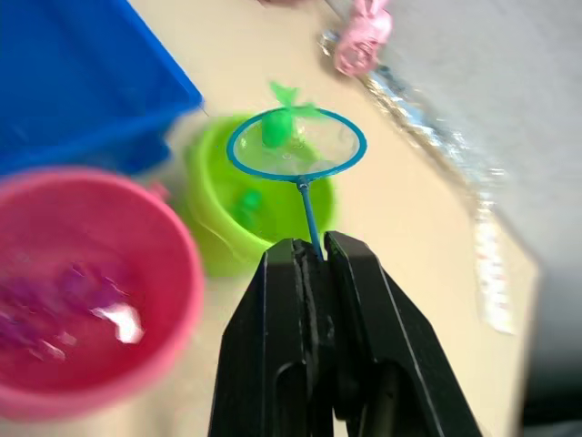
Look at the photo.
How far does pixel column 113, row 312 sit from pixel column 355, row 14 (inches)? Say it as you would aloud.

twenty-two inches

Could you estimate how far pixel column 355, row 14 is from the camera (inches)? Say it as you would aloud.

twenty-two inches

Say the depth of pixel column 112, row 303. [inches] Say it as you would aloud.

nine inches

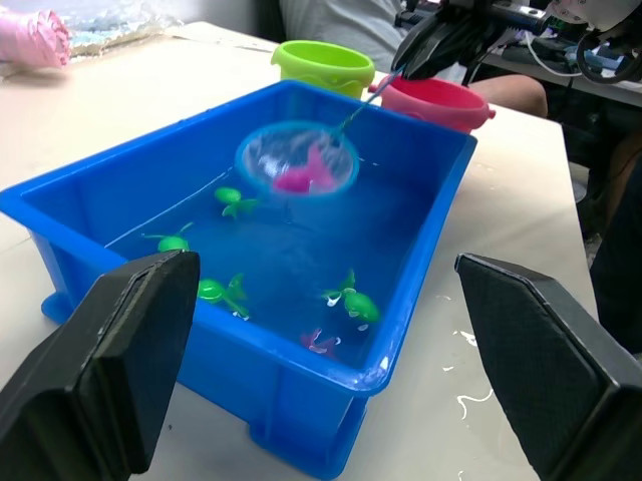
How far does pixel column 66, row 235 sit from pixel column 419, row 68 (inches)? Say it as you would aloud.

nine inches

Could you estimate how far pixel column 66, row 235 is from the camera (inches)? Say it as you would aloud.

six inches

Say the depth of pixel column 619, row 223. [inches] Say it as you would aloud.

thirty-two inches

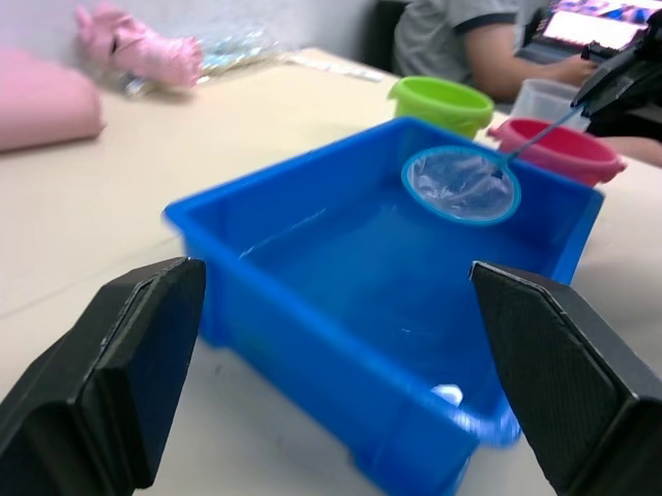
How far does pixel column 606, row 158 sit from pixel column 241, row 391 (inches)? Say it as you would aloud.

seventeen inches

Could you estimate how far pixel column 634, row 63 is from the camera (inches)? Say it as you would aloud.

ten inches

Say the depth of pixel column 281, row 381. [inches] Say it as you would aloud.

eight inches

